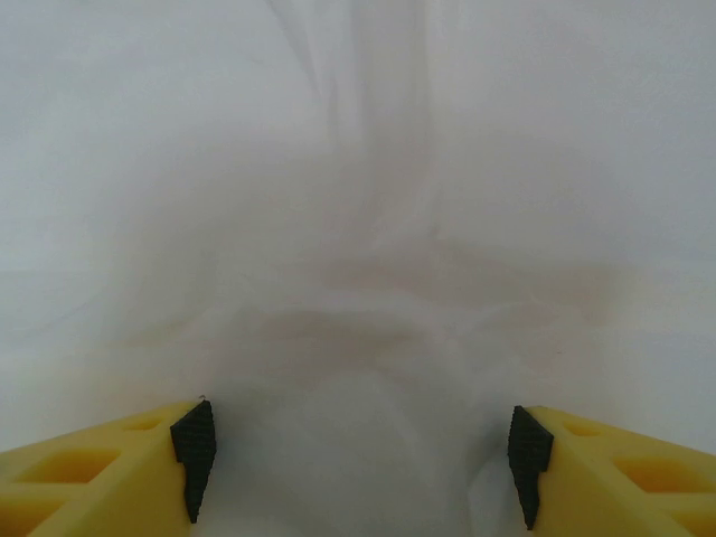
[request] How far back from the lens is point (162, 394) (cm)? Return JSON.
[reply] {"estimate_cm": 8.6}
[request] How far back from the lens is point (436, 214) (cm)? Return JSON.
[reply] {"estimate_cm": 9.7}
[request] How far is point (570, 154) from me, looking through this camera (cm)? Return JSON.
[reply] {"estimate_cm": 10.1}
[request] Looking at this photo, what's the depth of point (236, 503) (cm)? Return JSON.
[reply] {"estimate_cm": 8.5}
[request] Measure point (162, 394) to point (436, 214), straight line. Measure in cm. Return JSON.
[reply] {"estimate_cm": 6.8}
